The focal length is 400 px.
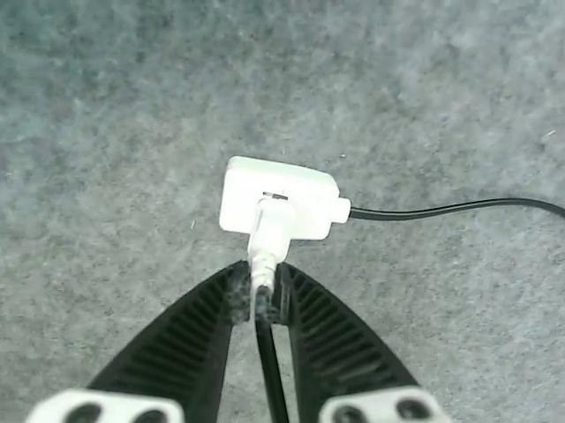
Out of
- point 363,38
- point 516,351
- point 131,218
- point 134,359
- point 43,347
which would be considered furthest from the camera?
point 516,351

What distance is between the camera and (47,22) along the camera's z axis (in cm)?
15.0

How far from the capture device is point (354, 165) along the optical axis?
184 millimetres

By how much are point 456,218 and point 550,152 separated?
0.05 m

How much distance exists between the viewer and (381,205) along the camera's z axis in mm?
195

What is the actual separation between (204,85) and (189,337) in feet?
0.36

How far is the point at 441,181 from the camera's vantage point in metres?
0.19

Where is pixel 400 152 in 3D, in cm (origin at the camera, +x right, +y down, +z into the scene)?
(5.0, -2.7, 18.3)

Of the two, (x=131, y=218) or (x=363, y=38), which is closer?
(x=363, y=38)

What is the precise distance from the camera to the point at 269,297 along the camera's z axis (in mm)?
121

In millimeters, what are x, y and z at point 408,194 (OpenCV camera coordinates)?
(56, -8, 193)

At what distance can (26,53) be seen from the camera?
0.15 meters

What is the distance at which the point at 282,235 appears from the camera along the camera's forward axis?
0.14 m

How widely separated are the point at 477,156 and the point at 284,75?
97mm

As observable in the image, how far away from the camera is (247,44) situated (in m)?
0.16

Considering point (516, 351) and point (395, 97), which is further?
point (516, 351)

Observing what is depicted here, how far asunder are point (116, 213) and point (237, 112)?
0.248 feet

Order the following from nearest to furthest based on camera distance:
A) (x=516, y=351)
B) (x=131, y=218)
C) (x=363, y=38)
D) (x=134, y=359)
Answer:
(x=134, y=359), (x=363, y=38), (x=131, y=218), (x=516, y=351)

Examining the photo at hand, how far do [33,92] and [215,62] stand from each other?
75mm

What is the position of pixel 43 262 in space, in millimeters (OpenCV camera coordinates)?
(-122, 25, 196)

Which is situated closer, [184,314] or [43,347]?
[184,314]

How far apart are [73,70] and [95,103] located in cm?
1.4

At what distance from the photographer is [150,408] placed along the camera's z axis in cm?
7.3
